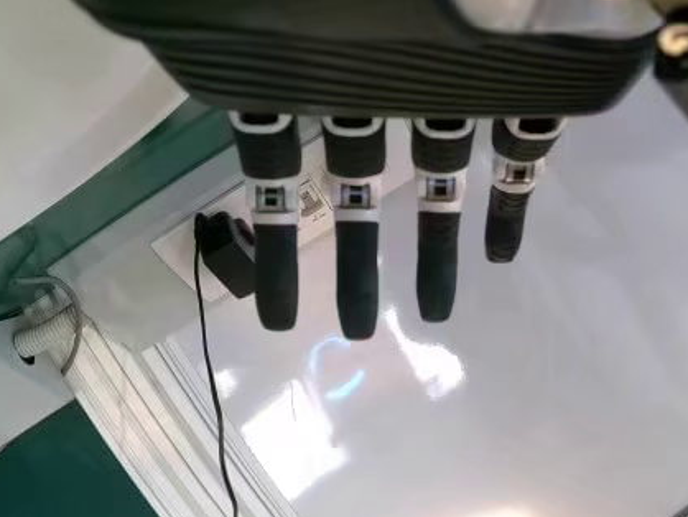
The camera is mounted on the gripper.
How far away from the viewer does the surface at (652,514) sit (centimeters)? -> 57.7 centimeters
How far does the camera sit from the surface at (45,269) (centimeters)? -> 50.6 centimeters
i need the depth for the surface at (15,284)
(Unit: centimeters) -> 51.4 centimeters
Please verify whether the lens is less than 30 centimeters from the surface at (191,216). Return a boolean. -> False
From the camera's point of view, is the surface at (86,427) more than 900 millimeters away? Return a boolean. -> False
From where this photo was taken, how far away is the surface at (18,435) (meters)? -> 0.558 meters
